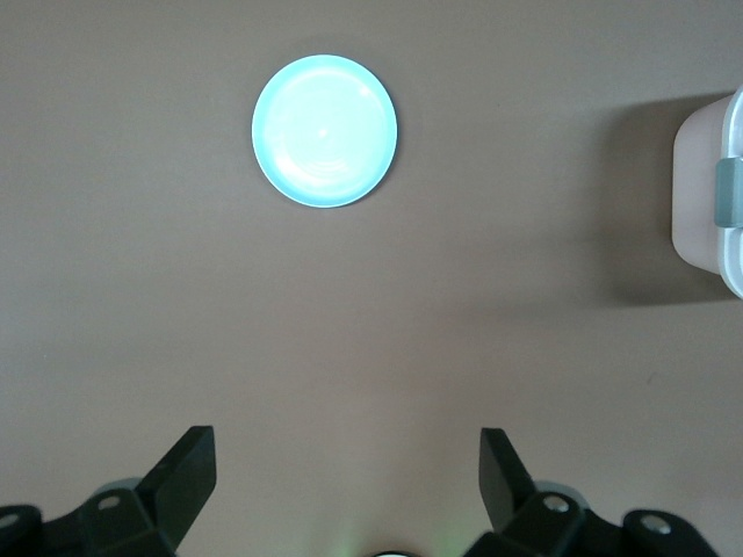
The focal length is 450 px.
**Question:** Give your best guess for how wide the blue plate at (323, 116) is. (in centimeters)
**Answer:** 18.5 cm.

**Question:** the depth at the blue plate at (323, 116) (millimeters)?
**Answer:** 575 mm.

